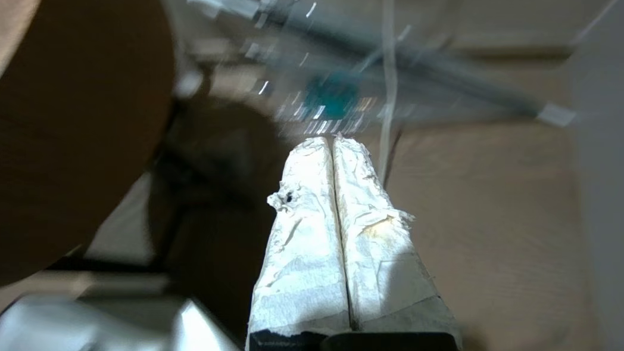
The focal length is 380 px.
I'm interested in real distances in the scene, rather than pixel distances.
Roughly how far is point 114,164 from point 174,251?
491mm

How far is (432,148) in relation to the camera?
2.371 feet

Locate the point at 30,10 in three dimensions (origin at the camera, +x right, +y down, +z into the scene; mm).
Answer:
(-151, -88, 198)

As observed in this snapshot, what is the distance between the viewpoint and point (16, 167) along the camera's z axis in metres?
0.224

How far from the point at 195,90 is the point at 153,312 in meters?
0.482

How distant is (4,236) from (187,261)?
20.05 inches

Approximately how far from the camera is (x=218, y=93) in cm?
79.7

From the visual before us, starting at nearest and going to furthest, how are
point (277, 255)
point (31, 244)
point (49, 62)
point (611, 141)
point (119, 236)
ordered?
point (277, 255) → point (49, 62) → point (31, 244) → point (611, 141) → point (119, 236)

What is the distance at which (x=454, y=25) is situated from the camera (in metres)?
0.706

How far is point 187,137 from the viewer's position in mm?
789

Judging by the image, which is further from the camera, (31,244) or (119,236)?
(119,236)

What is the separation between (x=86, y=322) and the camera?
0.471 metres

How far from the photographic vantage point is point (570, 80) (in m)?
0.714

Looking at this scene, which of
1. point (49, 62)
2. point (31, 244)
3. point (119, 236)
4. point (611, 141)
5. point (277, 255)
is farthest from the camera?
point (119, 236)

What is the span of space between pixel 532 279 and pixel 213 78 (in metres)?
0.709

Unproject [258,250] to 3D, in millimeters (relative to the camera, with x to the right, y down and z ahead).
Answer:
(-104, 144, 737)

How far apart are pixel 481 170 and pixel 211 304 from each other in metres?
0.561

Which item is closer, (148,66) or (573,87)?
(148,66)

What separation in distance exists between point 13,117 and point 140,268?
1.571ft

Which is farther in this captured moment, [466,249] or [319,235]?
[466,249]

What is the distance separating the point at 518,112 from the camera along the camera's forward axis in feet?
2.346

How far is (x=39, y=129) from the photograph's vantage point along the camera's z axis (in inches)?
8.85

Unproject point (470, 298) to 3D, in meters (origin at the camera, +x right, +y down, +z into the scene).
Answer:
(0.270, 0.211, 0.673)
